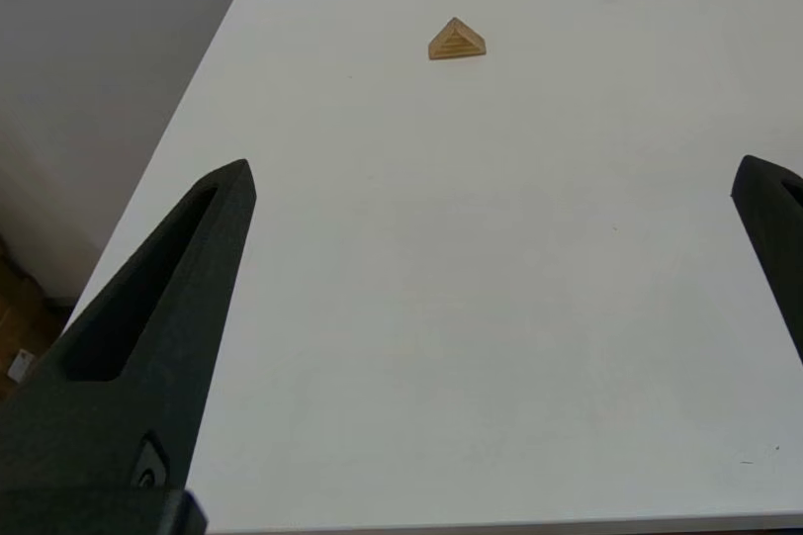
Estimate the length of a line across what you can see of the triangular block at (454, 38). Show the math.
Physical size: about 4.0 cm
Opposite edges: (432, 40), (480, 36)
Size in pixels = sqrt((480 - 432)^2 + (40 - 36)^2) = 48 px
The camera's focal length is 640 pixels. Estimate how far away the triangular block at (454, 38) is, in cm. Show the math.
Depth = focal length * physical size / size in pixels = 640 * 4.0 / 48 = 53.3 cm
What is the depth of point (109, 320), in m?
0.079
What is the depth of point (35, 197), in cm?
105.4
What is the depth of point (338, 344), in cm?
34.1
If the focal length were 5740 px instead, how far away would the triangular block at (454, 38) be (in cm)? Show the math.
Depth = focal length * physical size / size in pixels = 5740 * 4.0 / 48 = 478.3 cm
